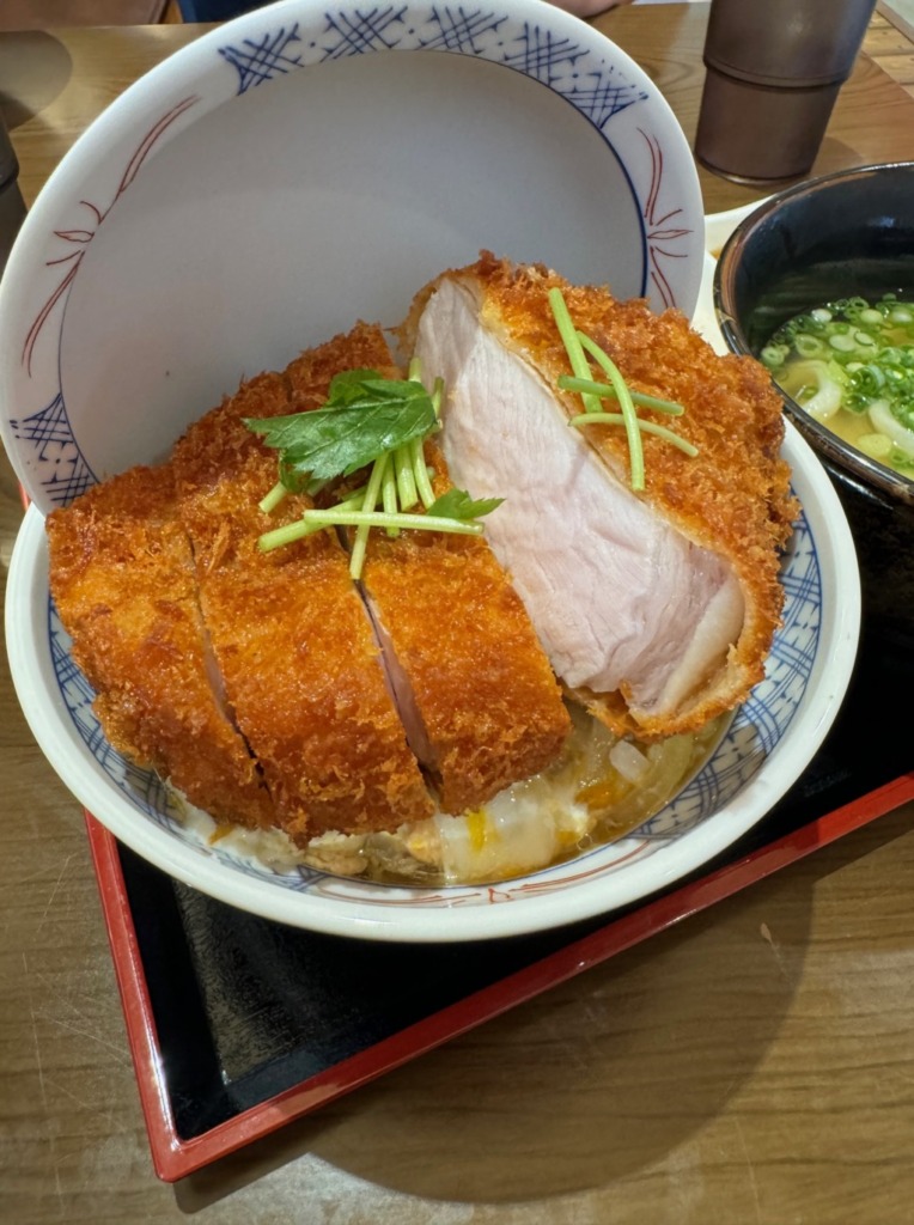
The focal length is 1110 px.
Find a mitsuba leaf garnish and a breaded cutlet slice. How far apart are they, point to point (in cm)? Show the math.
Mitsuba leaf garnish: pixel (363, 444), depth ~ 22.4 cm
Breaded cutlet slice: pixel (293, 631), depth ~ 21.2 cm
Difference in the image plane ~ 3.9 cm
Depth difference = 22.4 - 21.2 = 1.2 cm
Distance = sqrt(difference in the image plane**2 + depth difference**2) = sqrt(3.9**2 + 1.2**2) = 4.1 cm
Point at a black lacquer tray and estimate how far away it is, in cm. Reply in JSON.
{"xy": [396, 1005], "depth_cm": 22.7}
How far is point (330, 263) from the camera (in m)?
0.249
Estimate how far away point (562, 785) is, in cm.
23.6
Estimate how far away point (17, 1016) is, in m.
0.231
